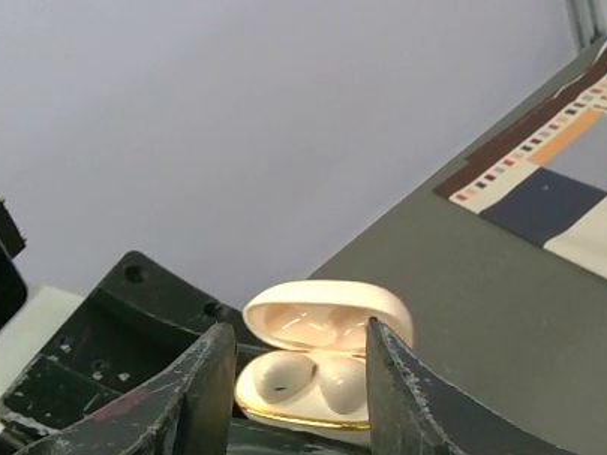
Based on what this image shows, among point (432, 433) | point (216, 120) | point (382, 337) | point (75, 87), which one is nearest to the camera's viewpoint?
point (432, 433)

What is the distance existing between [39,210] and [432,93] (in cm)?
47.5

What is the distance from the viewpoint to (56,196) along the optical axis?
58.5cm

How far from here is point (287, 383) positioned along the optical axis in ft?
0.54

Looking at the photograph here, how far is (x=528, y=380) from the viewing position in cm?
45.0

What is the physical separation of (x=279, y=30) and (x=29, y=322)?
49.1 cm

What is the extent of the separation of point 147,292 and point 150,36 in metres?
0.43

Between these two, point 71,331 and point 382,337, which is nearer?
point 382,337

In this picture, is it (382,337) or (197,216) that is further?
(197,216)

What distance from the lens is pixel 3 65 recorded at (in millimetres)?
527

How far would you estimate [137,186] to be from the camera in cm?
61.7

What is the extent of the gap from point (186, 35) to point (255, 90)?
92 millimetres

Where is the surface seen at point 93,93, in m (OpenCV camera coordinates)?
(-0.200, -0.127, 0.569)

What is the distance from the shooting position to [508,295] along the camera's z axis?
0.52 meters

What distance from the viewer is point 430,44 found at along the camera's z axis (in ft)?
2.35

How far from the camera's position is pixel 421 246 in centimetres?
62.9

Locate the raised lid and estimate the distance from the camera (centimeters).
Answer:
(319, 313), 16.6 centimeters

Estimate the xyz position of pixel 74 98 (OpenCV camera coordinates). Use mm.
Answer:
(-216, -122, 562)
